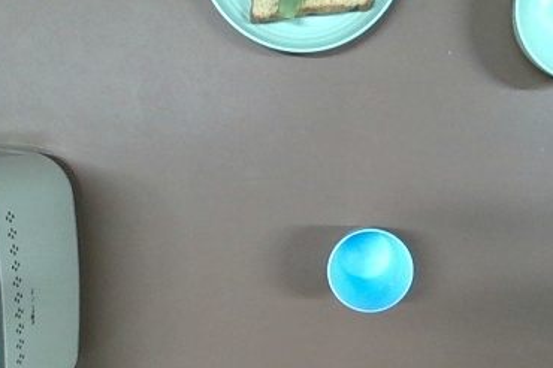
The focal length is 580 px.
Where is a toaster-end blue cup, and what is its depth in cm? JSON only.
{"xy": [372, 270], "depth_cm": 59.6}
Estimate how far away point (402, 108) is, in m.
0.58
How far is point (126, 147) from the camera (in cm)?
59.2
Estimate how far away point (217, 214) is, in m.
0.60
